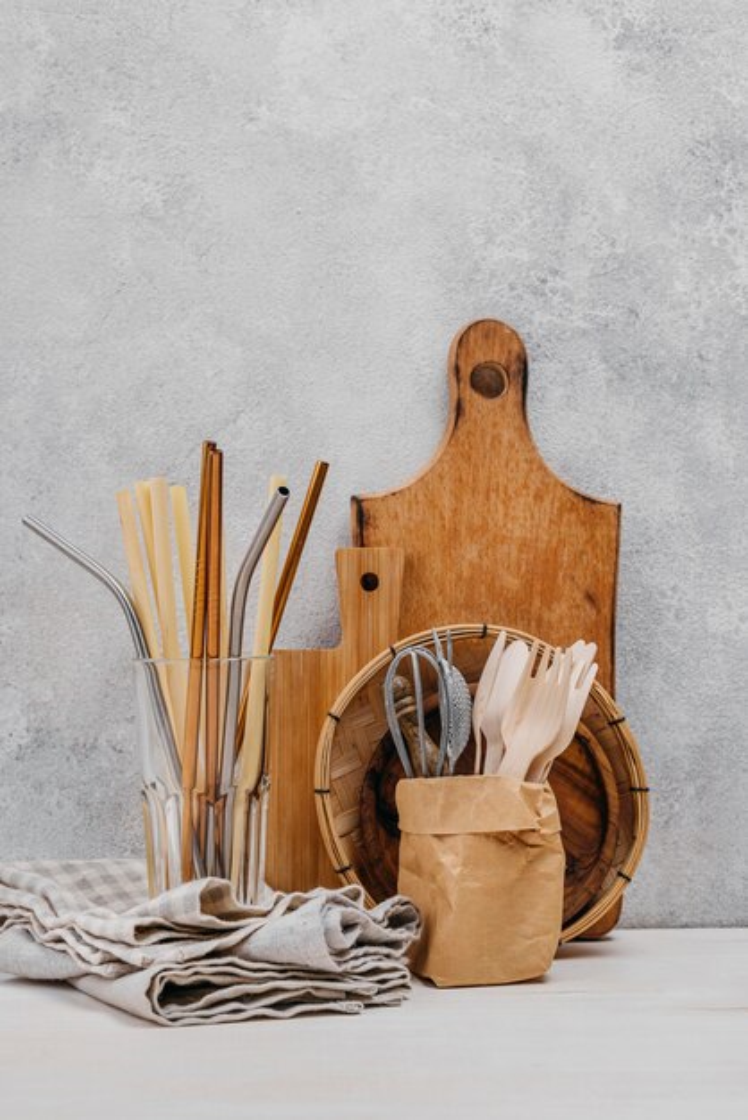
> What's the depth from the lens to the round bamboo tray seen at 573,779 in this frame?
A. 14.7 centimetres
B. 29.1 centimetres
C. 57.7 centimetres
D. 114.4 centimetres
D
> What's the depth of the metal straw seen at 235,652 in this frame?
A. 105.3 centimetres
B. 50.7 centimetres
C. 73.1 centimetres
A
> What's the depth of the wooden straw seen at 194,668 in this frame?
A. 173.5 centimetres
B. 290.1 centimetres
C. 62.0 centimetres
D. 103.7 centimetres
D
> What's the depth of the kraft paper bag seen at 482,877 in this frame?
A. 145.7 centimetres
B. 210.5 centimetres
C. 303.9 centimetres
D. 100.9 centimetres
D
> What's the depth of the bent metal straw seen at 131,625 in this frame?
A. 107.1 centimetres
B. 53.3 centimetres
A
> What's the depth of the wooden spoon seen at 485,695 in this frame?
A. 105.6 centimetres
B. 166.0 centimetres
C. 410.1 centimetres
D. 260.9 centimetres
A
